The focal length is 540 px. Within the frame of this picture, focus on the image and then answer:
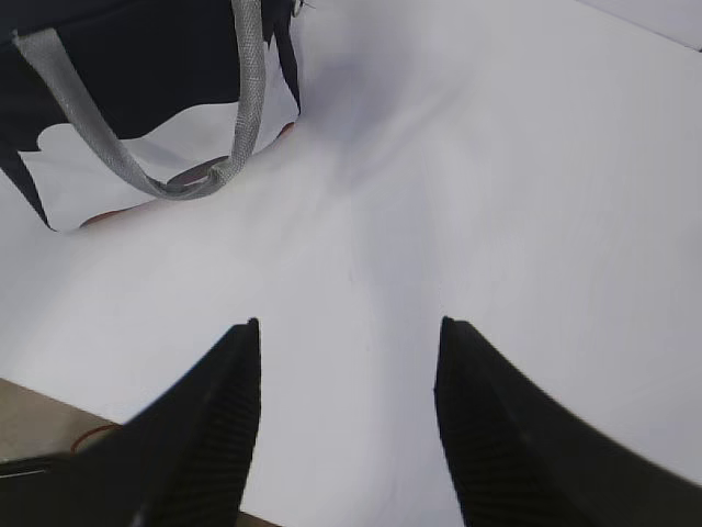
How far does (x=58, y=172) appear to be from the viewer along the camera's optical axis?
1.209 feet

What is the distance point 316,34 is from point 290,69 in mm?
104

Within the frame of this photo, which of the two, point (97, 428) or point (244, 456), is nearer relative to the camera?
point (244, 456)

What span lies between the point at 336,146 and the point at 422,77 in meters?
0.120

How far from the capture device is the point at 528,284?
0.495 m

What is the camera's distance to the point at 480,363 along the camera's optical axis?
9.5cm

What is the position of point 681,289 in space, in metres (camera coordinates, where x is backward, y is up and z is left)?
(-0.515, -0.043, -0.312)

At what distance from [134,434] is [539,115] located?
0.545m

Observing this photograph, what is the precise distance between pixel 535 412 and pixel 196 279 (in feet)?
1.313

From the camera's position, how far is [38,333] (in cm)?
41.8

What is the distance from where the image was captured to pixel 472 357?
98 millimetres

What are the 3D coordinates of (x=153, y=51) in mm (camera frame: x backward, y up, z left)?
(-299, 106, 111)

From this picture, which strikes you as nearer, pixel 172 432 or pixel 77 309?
pixel 172 432

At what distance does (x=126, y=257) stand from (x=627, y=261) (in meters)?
0.454

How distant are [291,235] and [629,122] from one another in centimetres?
37.3

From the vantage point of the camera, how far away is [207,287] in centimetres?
44.9

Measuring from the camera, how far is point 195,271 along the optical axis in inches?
17.75

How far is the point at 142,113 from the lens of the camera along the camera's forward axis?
335mm

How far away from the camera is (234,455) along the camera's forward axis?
97 millimetres

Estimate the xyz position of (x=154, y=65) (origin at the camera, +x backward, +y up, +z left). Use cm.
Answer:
(-30.8, 10.1, 11.3)

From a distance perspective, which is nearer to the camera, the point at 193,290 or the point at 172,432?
the point at 172,432
